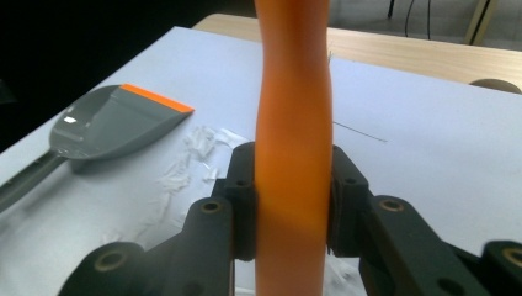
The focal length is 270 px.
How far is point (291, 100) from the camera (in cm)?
7.7
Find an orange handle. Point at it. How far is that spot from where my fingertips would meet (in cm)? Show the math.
Where the fingertips would meet: at (281, 163), depth ≈ 11.2 cm
Orange handle: at (294, 115), depth ≈ 7.7 cm
Ahead = object depth - fingertip depth = 7.7 - 11.2 = -3.5 cm
Right of the fingertips ≈ 0.1 cm
Down from the fingertips ≈ -1.6 cm
Straight-line distance = sqrt(ahead^2 + right^2 + down^2) = sqrt((-3.5)^2 + 0.1^2 + (-1.6)^2) = 3.8 cm
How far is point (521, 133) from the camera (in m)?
0.237
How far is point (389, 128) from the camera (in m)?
0.273
